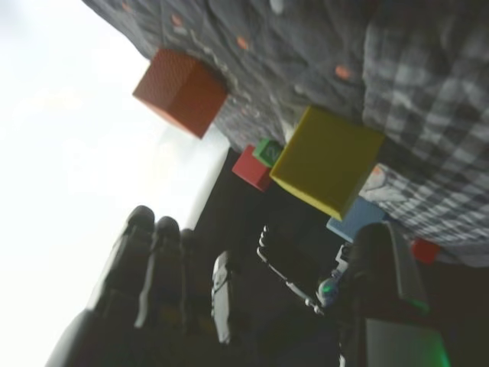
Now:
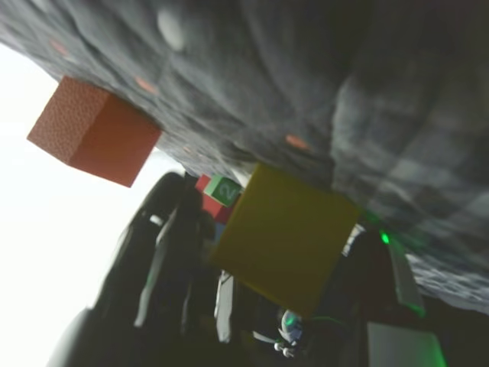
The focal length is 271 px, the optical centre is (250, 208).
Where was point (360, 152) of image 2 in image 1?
[378, 67]
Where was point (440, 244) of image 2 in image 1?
[436, 150]
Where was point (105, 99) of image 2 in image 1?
[194, 64]
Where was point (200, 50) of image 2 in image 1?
[293, 12]
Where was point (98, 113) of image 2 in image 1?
[188, 73]
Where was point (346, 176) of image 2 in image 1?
[372, 97]
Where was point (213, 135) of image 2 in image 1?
[280, 83]
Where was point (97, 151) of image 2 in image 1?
[184, 103]
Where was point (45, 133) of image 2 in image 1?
[147, 90]
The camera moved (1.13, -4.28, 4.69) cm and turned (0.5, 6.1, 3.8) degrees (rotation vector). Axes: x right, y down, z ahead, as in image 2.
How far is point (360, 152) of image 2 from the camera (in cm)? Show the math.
In image 1: (378, 67)
Lens distortion: too large to triangulate
Depth ≈ 5.3 cm
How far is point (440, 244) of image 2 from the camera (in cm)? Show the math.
In image 1: (436, 150)
Lens distortion: too large to triangulate
Depth ≈ 8.2 cm
